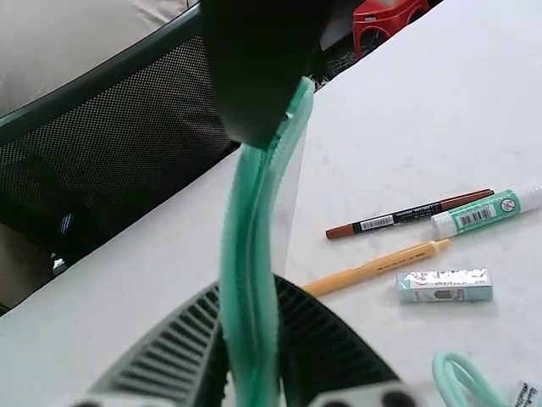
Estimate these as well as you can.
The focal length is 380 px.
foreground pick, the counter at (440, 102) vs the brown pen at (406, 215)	the brown pen
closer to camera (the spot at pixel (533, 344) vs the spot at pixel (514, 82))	the spot at pixel (533, 344)
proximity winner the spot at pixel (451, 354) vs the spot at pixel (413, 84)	the spot at pixel (451, 354)
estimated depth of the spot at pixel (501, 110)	14.8 in
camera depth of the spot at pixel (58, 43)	24.1 in
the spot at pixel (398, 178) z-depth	14.3 in
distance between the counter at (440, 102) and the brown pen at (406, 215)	7.2 in
